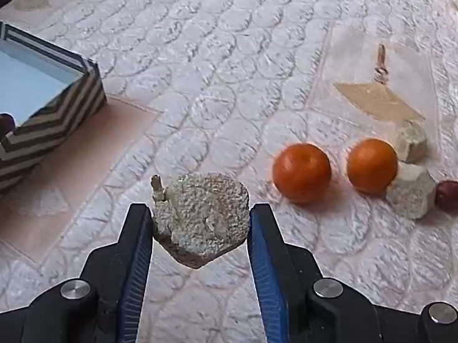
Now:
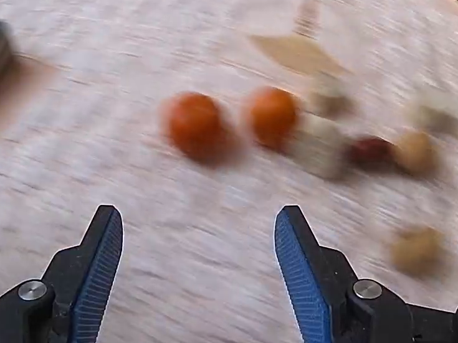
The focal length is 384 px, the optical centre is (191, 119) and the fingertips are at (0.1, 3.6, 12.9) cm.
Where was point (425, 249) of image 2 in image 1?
out of view
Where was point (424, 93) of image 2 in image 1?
out of view
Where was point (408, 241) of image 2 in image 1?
out of view
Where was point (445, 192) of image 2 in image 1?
out of view
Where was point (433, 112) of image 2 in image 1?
out of view
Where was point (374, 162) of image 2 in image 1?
[454, 203]
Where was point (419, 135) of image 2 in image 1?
out of view
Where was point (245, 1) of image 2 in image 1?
[322, 47]
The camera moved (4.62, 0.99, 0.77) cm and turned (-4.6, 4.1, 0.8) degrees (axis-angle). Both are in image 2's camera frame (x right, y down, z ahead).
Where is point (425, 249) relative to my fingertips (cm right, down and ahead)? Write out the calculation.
Match in image 1: out of view, so can't triangulate
Depth by eye ≈ 15.3 cm
Right of the camera ≈ 11.3 cm
Down from the camera ≈ 6.3 cm
From the fingertips = (right, down, depth) − fingertips = (11.3, 6.3, 15.3) − (0.1, 3.6, 12.9) = (11.2, 2.7, 2.4) cm
Would the fingertips close on that exact spot? no
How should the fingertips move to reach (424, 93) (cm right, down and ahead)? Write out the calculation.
Match in image 1: out of view, so can't triangulate
Depth by eye ≈ 22.2 cm
Right of the camera ≈ 15.5 cm
Down from the camera ≈ -1.7 cm
From the fingertips = (right, down, depth) − fingertips = (15.5, -1.7, 22.2) − (0.1, 3.6, 12.9) = (15.4, -5.3, 9.3) cm
Would the fingertips close on that exact spot? no
